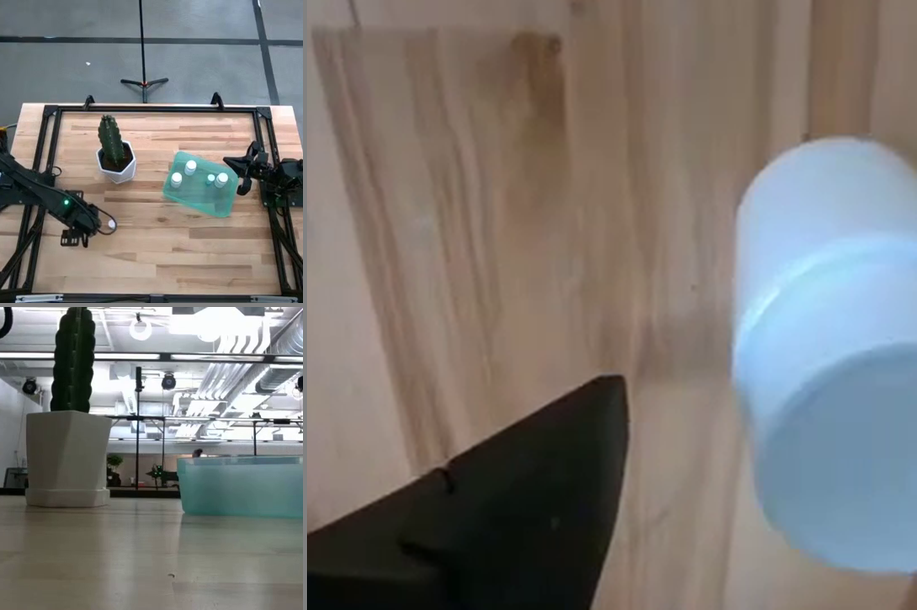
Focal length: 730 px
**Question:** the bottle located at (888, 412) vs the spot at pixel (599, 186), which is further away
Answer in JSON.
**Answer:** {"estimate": "spot at pixel (599, 186)"}

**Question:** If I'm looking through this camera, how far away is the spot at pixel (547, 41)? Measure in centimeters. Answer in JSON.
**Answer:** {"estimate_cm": 13.9}

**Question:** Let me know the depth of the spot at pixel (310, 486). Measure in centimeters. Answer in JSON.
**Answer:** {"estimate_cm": 19.1}

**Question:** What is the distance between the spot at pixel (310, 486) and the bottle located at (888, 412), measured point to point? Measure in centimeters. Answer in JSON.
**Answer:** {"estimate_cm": 15.1}

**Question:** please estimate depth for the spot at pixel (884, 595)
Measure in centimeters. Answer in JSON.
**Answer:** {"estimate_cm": 18.7}

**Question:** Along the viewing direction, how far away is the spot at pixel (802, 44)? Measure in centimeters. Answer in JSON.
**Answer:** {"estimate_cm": 13.2}

